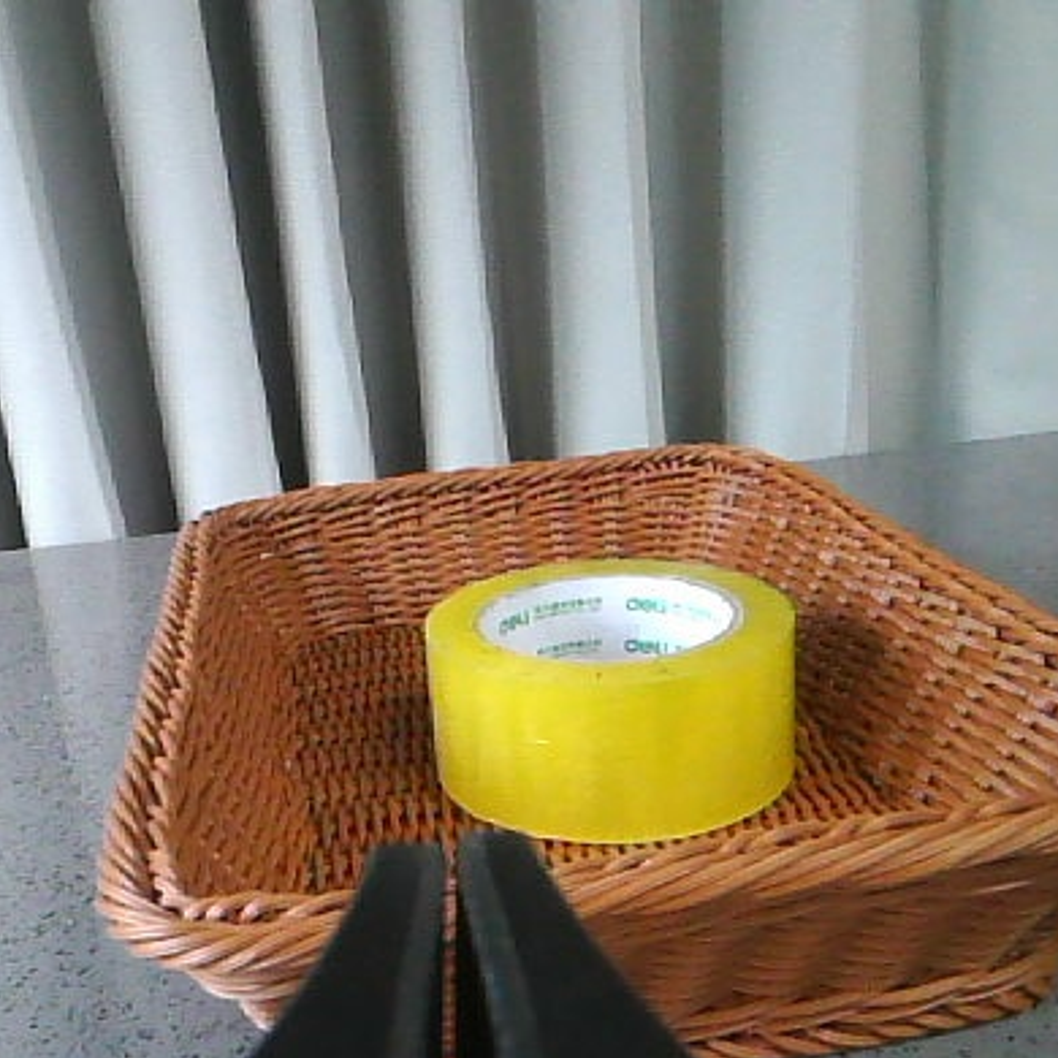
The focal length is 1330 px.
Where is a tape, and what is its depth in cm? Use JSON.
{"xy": [609, 693], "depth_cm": 35.4}
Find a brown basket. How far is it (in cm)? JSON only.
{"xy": [994, 771], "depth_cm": 35.0}
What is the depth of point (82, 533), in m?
0.773
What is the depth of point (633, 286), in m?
0.750
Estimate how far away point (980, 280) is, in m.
0.791
